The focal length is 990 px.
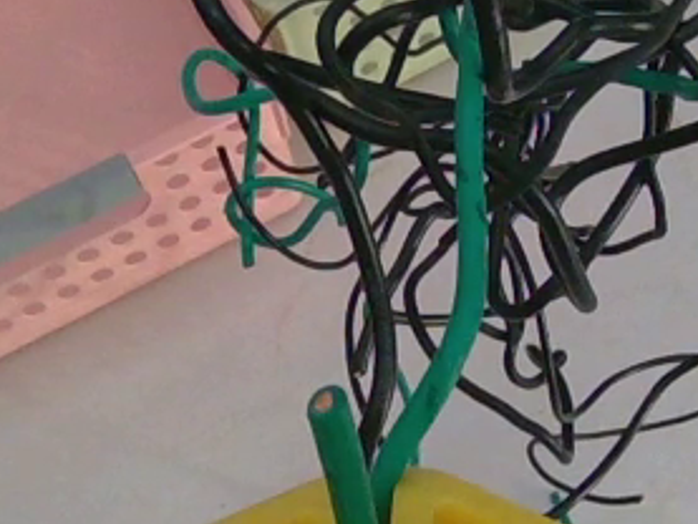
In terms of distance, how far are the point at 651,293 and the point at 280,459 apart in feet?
0.49

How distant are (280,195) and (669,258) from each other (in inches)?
6.19

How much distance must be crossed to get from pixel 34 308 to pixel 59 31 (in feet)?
0.62

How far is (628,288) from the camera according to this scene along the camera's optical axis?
376mm

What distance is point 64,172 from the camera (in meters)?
0.46

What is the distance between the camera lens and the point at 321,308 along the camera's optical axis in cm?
39.8

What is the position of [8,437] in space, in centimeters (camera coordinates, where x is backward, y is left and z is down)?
(-39.5, 13.2, 6.7)

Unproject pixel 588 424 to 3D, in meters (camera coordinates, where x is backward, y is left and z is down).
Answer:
(-0.352, -0.084, 0.056)

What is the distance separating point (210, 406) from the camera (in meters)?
0.39

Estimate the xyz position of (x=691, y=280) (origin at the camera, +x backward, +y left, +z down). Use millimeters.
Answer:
(-373, -129, 7)

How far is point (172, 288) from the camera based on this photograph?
0.42 m

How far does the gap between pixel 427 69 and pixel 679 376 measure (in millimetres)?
180

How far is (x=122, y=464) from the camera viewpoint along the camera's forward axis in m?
0.38

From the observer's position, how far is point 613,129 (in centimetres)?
41.6

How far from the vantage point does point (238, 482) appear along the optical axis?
0.37m

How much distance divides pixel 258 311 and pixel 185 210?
1.99 inches

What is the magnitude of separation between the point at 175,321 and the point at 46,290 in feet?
0.17

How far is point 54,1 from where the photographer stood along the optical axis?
53.1 cm
